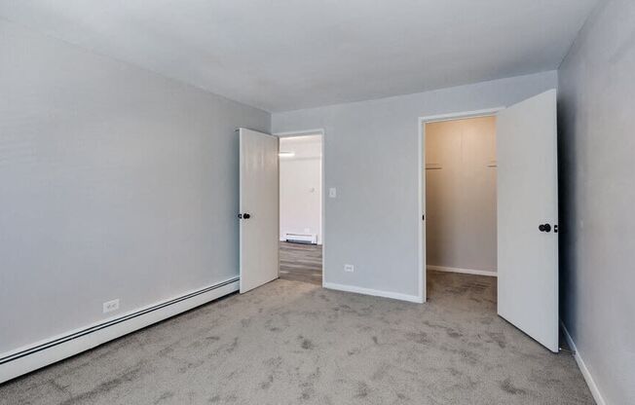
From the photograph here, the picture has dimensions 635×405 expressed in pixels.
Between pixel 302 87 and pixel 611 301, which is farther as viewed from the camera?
pixel 302 87

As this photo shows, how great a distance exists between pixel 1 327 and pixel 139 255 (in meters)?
0.95

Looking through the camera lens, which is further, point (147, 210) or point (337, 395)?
point (147, 210)

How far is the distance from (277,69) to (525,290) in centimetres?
280

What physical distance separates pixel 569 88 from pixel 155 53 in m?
3.22

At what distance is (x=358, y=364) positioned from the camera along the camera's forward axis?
7.11ft

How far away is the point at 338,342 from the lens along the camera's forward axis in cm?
249

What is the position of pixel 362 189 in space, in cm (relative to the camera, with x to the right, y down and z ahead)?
(54, -16, 374)

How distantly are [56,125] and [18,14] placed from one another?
670mm

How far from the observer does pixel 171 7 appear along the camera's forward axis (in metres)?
1.84

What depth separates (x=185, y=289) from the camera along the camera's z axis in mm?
3182

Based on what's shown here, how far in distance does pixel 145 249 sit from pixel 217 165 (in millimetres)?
1194

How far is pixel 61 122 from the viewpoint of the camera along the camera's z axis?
7.35 feet

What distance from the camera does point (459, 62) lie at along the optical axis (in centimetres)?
264

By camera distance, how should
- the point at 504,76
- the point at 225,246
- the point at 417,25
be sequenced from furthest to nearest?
the point at 225,246, the point at 504,76, the point at 417,25

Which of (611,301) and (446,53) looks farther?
(446,53)

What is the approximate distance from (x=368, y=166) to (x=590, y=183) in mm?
2086

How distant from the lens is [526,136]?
8.30 ft

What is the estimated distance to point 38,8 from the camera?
1.85m

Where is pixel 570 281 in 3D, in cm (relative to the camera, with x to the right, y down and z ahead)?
(195, 61, 244)

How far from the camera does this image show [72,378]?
2.02 meters

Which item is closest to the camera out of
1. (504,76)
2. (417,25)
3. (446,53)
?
(417,25)

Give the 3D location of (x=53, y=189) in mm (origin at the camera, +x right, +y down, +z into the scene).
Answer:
(-1838, -91, 2193)
